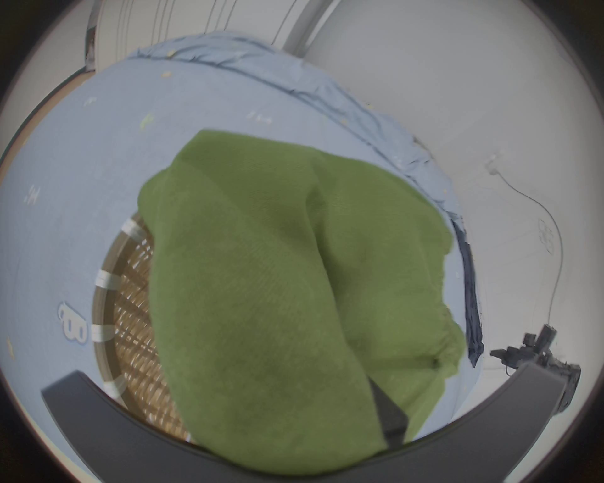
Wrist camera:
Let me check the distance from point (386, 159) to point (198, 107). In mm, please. Looks like 549 millimetres.
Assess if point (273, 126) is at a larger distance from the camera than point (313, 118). no
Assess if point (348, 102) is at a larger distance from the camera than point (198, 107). yes
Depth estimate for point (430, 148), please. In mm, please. It's 1258 millimetres away.
